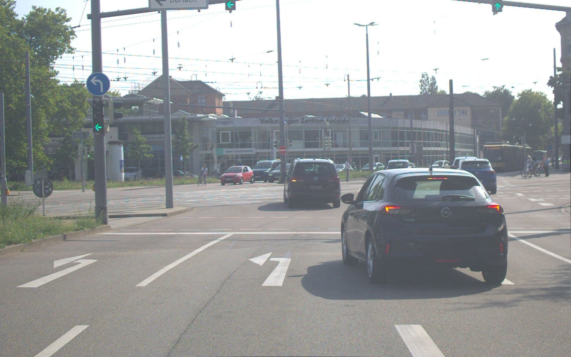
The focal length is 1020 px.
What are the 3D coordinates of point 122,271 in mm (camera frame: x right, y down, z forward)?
(-2259, 1348, 14322)

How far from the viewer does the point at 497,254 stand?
1157cm

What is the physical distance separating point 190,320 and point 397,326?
79.2 inches

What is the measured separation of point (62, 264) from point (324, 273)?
4018 mm

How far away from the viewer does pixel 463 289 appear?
12034 mm

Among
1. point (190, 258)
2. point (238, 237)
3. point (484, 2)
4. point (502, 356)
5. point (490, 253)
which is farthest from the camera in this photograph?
point (484, 2)

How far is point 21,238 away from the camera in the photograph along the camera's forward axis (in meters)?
17.9

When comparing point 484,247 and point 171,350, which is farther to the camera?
point 484,247

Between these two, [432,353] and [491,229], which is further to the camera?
[491,229]

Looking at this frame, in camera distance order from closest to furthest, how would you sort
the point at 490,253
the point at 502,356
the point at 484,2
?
the point at 502,356 → the point at 490,253 → the point at 484,2

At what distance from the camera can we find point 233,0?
26.0 metres

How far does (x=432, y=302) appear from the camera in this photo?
11.1 meters

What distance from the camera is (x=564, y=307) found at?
1066cm

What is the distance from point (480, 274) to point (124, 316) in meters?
4.44

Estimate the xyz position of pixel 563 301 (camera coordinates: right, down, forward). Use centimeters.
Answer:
(310, 139, 1130)

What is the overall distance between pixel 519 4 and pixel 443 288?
15504 millimetres

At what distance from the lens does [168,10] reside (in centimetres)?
2585

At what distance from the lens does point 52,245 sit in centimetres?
1866

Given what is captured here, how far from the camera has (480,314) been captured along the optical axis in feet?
34.0

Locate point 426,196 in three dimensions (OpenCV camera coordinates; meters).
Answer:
(1.63, 0.25, 11.69)

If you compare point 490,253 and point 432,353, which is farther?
point 490,253

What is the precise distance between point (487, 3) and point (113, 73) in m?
9.80

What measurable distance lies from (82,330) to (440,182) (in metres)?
4.56
